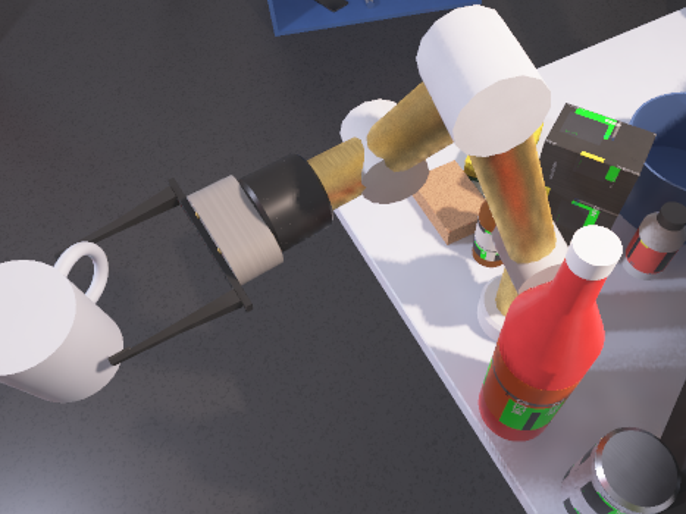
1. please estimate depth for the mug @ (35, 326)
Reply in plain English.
Depth: 37.3 cm.
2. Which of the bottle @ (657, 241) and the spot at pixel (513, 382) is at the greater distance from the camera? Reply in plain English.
The bottle @ (657, 241).
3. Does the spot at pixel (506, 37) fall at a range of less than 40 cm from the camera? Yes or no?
yes
